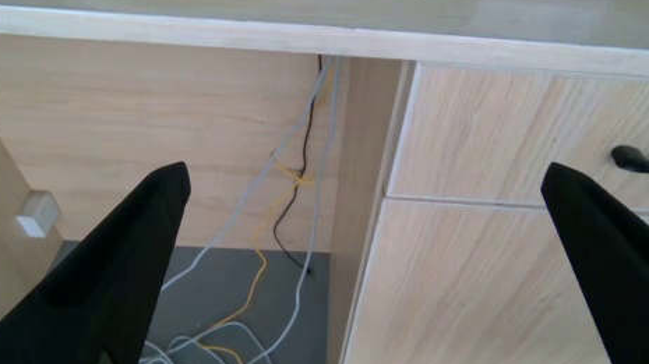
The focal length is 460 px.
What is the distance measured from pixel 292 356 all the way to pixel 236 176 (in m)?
0.445

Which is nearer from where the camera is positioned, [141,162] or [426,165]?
[426,165]

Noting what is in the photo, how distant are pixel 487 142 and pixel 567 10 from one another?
10.1 cm

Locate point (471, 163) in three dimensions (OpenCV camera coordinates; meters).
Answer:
(0.114, -0.013, 0.361)

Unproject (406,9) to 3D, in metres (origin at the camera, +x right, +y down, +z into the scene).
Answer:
(0.052, -0.108, 0.295)

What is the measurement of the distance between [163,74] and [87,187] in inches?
16.66

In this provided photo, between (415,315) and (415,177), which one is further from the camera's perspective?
(415,315)

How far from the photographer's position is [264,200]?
1.128 m

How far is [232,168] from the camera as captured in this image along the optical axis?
3.464 ft

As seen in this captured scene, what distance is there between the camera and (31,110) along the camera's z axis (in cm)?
97.0

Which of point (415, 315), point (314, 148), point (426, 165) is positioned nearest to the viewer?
point (426, 165)

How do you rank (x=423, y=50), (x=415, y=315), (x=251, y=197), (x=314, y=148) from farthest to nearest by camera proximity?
(x=251, y=197) → (x=314, y=148) → (x=415, y=315) → (x=423, y=50)

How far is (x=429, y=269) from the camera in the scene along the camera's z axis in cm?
48.7

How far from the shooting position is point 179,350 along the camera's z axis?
1090mm

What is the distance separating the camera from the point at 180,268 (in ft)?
4.019

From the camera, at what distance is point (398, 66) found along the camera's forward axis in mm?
308

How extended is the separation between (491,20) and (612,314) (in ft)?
0.772

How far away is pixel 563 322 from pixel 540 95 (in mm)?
377

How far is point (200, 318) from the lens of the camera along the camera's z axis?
3.720ft

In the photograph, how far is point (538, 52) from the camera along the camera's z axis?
28.2 cm

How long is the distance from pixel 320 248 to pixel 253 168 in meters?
0.324

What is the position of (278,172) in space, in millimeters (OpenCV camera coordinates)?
(-105, -18, 1057)
